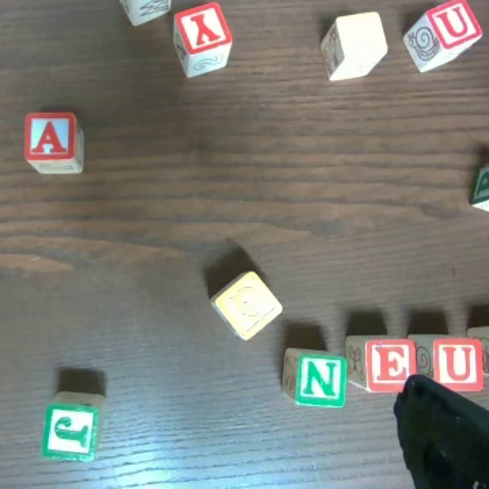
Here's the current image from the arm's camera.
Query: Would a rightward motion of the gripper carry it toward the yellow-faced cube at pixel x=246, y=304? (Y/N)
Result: Y
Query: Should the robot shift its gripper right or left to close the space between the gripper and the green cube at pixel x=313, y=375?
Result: right
